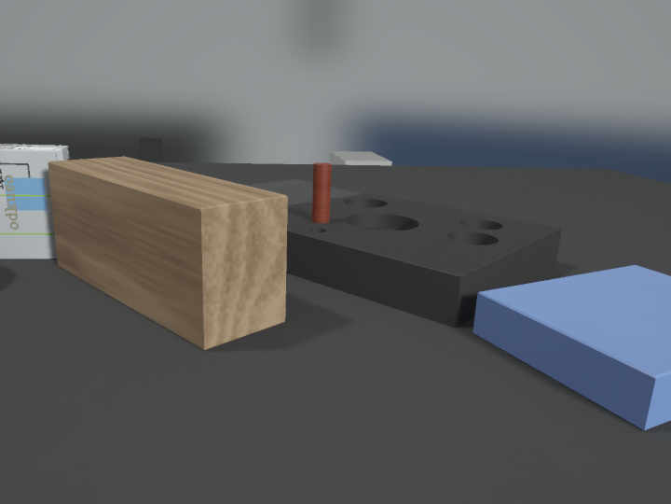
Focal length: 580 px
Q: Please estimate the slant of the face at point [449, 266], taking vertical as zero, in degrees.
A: 90 deg
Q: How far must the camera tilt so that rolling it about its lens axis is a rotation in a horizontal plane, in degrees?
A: 74 deg
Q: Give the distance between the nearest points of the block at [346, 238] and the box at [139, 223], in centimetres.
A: 5.1 cm
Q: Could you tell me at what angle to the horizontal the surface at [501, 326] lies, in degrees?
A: 90 deg
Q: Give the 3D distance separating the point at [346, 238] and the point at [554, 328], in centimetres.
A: 14.4 cm
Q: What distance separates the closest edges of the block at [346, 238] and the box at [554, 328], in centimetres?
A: 1.0 cm
